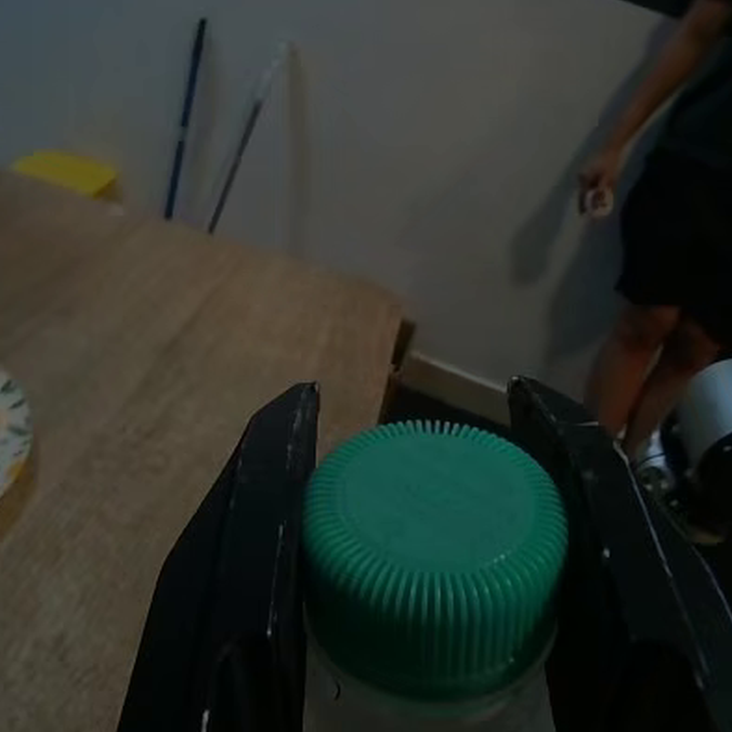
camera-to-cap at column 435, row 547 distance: 7 cm.
